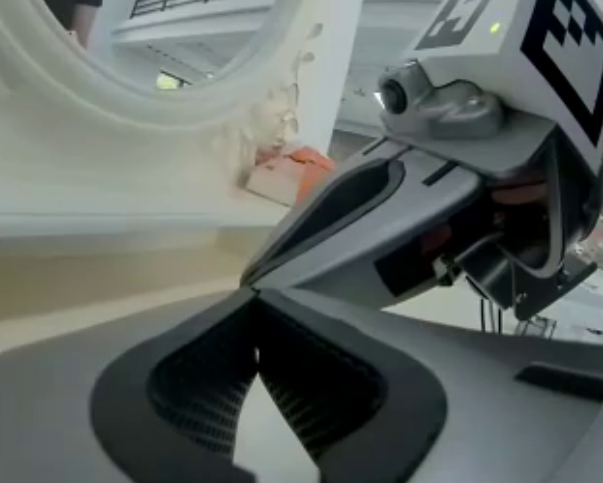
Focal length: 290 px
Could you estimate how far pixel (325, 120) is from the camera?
approximately 0.665 m
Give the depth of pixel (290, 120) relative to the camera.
approximately 0.469 m
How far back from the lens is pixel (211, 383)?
approximately 0.086 m
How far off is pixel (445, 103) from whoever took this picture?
approximately 0.109 m
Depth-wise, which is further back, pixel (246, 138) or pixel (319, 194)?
pixel (246, 138)
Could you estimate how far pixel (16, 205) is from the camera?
approximately 0.110 m
